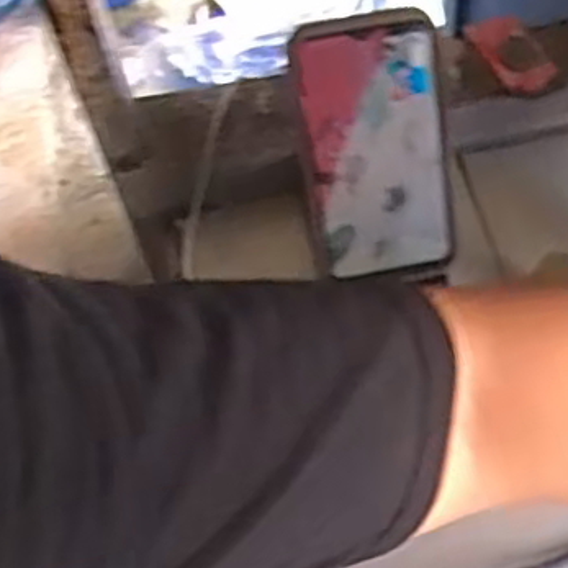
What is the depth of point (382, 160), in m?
0.52
